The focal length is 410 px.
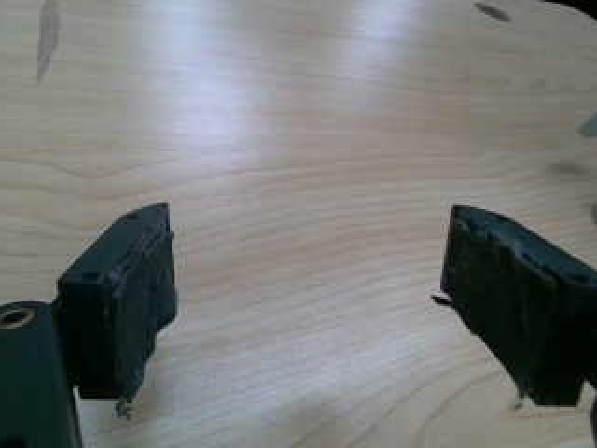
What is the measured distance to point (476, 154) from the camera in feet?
0.828

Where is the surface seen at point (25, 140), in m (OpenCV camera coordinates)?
(-0.108, -0.033, 0.152)

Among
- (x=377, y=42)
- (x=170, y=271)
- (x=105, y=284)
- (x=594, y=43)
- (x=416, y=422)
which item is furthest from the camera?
(x=594, y=43)

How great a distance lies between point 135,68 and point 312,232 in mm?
132

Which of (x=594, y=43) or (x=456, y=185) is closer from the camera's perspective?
(x=456, y=185)

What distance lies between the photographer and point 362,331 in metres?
0.142

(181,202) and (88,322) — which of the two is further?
(181,202)

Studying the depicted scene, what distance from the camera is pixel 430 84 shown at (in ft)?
0.990

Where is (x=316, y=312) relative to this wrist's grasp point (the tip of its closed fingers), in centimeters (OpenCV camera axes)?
(0.4, 2.9, 2.9)

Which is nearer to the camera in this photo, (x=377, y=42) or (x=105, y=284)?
(x=105, y=284)

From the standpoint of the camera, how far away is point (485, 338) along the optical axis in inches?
3.54

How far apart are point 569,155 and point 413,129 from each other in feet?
0.407

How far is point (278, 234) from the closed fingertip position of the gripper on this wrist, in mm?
49

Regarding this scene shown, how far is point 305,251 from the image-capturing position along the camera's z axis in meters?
0.159

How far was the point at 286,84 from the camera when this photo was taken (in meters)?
0.241

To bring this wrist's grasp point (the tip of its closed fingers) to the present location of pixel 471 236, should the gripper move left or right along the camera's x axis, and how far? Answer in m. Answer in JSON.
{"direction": "right", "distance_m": 0.037}

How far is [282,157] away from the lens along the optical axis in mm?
193

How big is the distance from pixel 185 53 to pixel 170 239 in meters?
0.177

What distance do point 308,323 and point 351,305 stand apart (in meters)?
0.020

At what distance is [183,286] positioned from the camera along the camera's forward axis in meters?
0.132

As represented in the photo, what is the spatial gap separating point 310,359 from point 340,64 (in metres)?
0.217

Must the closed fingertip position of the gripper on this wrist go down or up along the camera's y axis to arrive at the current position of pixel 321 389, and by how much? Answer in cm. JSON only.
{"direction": "down", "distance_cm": 4.8}

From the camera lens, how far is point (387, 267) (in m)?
0.166

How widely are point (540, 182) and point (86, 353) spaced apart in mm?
265

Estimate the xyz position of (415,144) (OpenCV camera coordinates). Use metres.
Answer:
(0.067, -0.046, 0.239)

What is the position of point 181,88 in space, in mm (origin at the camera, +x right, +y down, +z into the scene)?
(-61, -70, 207)

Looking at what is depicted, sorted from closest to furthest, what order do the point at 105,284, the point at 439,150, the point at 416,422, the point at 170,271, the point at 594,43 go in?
the point at 105,284 → the point at 170,271 → the point at 416,422 → the point at 439,150 → the point at 594,43
